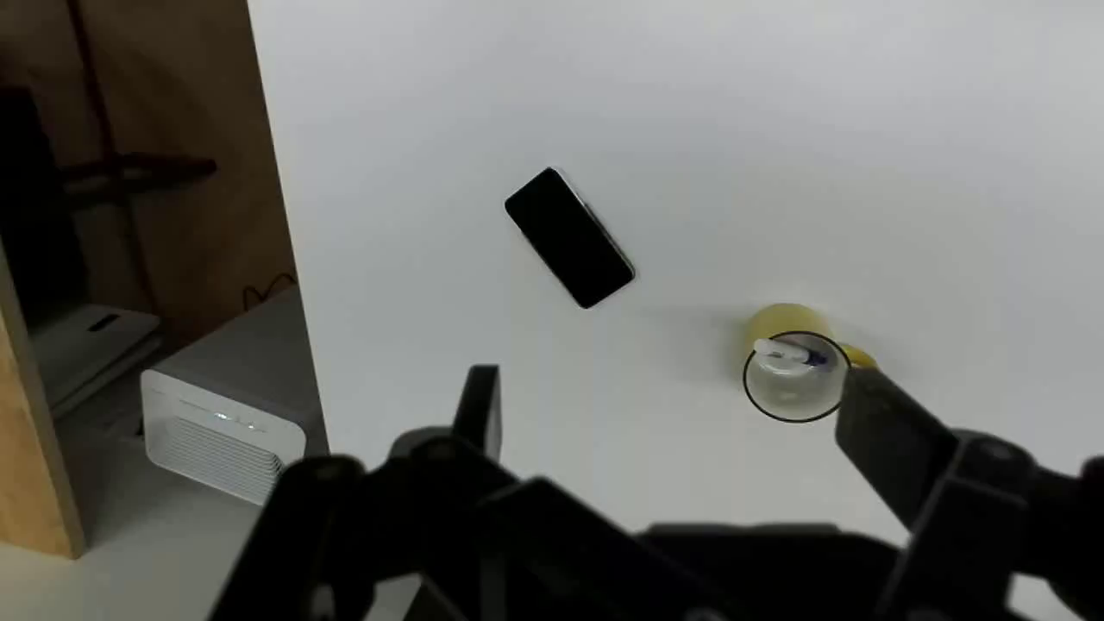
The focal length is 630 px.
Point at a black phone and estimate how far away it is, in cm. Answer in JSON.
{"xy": [565, 234], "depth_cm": 66.7}
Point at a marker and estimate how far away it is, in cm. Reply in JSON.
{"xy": [780, 350], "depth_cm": 58.3}
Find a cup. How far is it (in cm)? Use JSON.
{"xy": [795, 391], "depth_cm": 64.1}
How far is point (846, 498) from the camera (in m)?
0.728
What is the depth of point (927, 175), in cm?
58.1
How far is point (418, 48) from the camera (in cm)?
63.1
